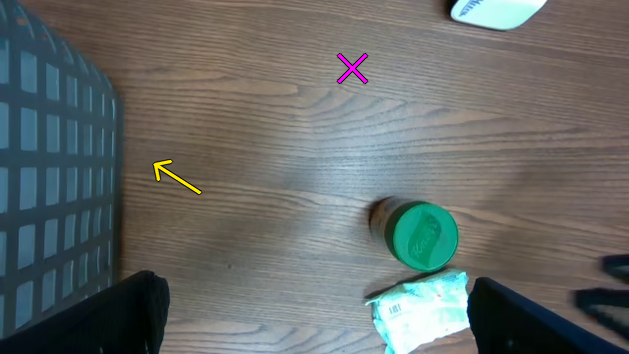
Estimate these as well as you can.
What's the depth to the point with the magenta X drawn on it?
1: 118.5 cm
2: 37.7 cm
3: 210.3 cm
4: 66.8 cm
2
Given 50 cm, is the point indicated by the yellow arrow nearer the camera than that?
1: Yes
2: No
1
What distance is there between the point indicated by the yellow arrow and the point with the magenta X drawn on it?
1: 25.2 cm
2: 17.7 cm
1
